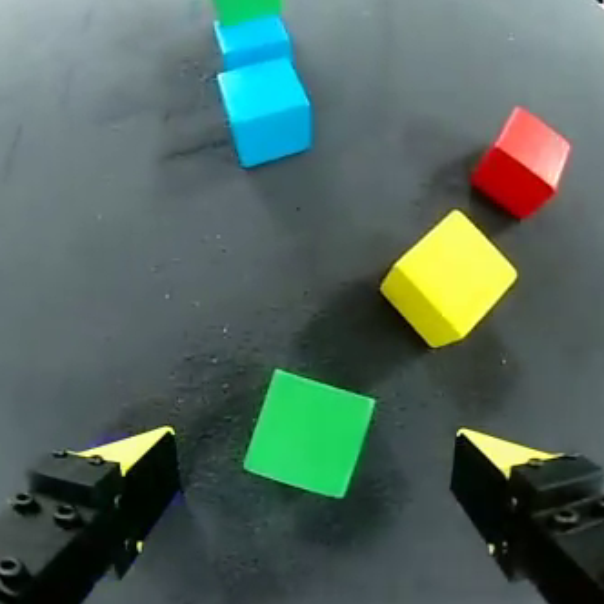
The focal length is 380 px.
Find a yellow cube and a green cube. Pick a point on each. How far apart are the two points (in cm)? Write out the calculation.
Yellow cube: pixel (444, 286), depth ~ 11.3 cm
Green cube: pixel (310, 424), depth ~ 10.4 cm
Offset across the image ~ 5.7 cm
Depth offset = 11.3 - 10.4 = 0.9 cm
Straight-line distance = sqrt(offset across the image**2 + depth offset**2) = sqrt(5.7**2 + 0.9**2) = 5.8 cm
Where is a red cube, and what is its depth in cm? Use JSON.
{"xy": [521, 170], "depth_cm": 12.8}
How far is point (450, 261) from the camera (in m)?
0.116
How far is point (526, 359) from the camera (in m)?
0.137
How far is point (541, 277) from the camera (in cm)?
14.6
